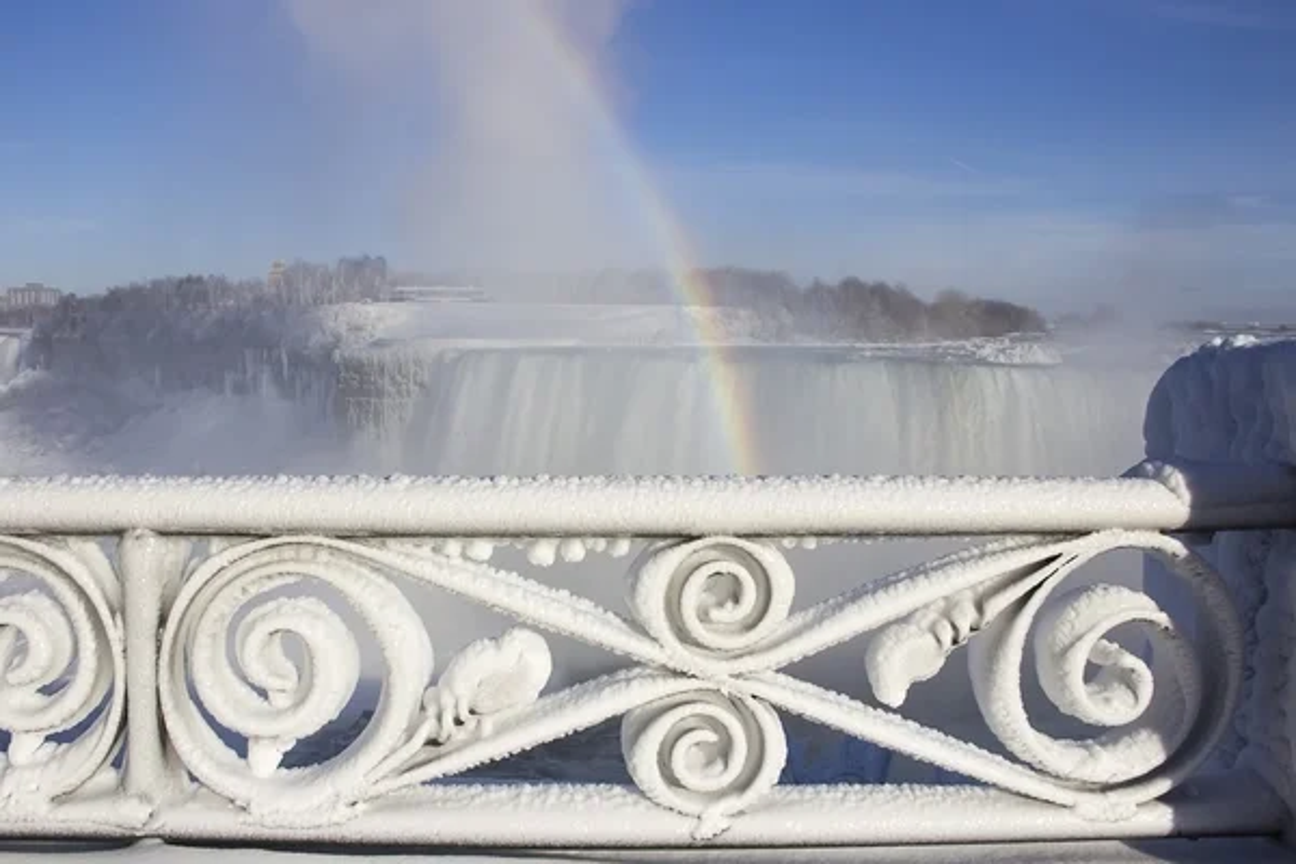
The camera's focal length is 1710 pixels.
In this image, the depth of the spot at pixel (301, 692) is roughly 2.1 metres.
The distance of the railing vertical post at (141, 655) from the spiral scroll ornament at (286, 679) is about 0.2 metres.
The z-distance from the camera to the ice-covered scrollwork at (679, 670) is 2.1 metres.
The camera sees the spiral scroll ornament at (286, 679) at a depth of 2.1 metres.
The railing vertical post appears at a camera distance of 2.1 metres.
